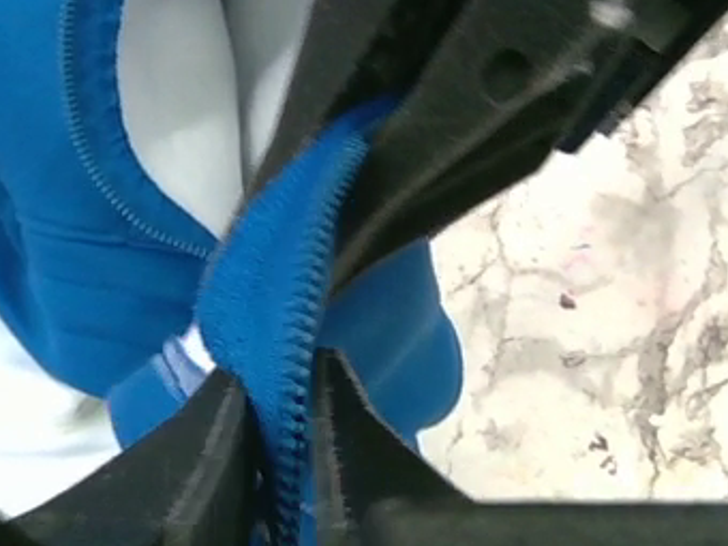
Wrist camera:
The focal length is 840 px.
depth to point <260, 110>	20.7 centimeters
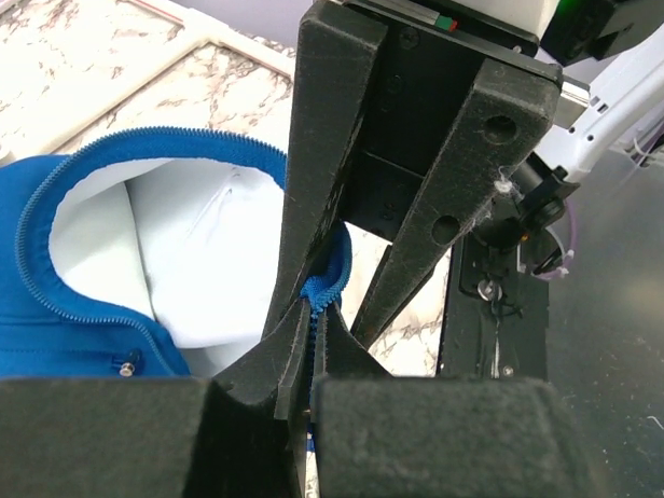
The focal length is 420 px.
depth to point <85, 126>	53.5 centimeters
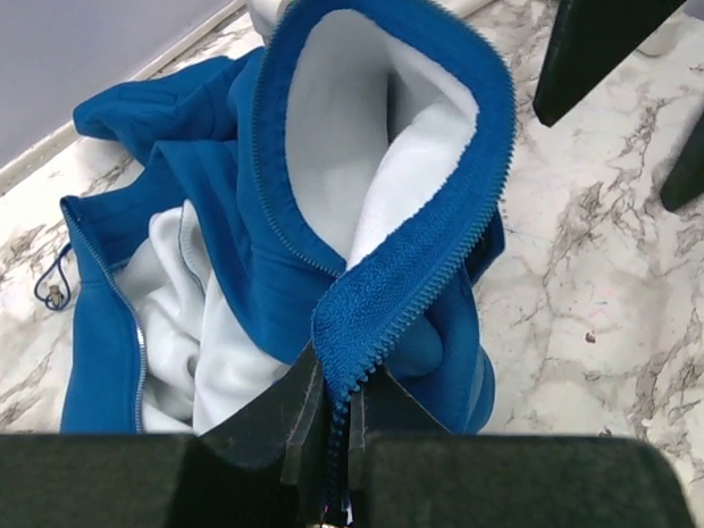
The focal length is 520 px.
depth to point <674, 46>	59.5 centimeters
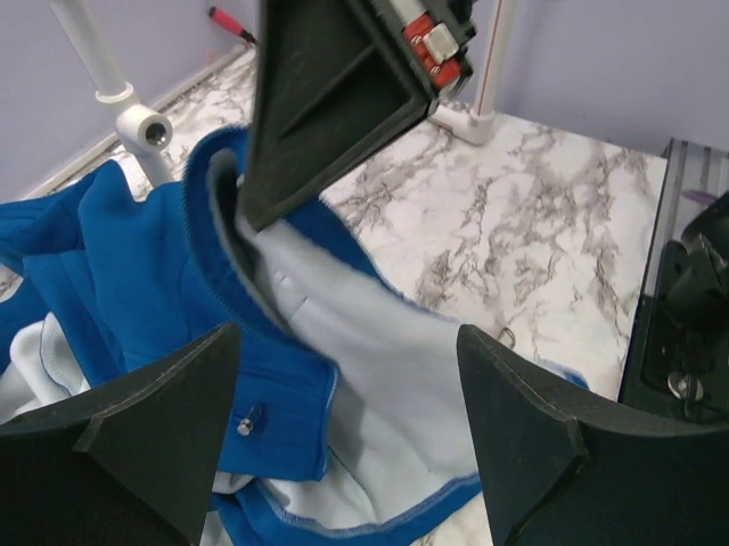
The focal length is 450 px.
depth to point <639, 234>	53.4 centimeters
